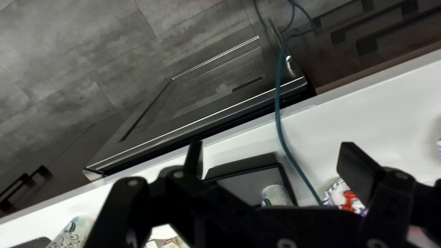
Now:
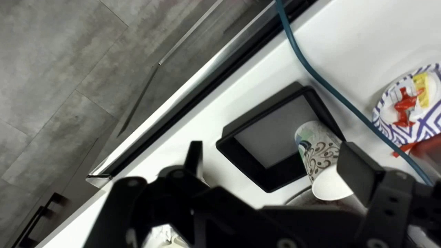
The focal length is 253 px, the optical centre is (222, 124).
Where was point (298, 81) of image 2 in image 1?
[275, 153]
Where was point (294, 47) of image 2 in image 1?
[278, 129]
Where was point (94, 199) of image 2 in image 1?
[82, 189]
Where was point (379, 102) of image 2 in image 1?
[331, 188]
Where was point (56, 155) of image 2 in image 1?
[50, 125]
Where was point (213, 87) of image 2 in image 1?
[210, 134]
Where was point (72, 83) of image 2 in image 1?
[88, 68]
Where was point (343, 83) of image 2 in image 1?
[309, 164]
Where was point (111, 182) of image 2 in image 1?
[102, 179]
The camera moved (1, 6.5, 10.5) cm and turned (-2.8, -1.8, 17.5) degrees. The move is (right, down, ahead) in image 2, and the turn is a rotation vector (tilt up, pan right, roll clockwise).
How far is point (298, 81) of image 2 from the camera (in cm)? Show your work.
Match in image 1: (275, 153)
Lens distortion: small
With the camera's turn undone = (275, 153) rotated by (2.8, 1.8, -17.5) degrees = (288, 122)
Shift in y = 122 - 81 = 41 px
Pixels from centre = 122 - 124 = -2 px
Depth = (focal length × move down - pixels from centre × move ahead) / shift = (253 × 6.5 - (-2) × 10.5) / 41 = (1644.5 - (-21)) / 41 = 1665.5 / 41 = 40.6 cm
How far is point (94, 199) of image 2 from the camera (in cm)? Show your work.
Match in image 1: (82, 189)
Lens distortion: small
With the camera's turn undone = (82, 189) rotated by (2.8, 1.8, -17.5) degrees = (117, 212)
Shift in x = 117 - 94 = 23 px
Pixels from centre = 117 - 222 = -105 px
Depth = (focal length × move right - pixels from centre × move ahead) / shift = (253 × 1 - (-105) × 10.5) / 23 = (253 - (-1102.5)) / 23 = 1355.5 / 23 = 58.9 cm
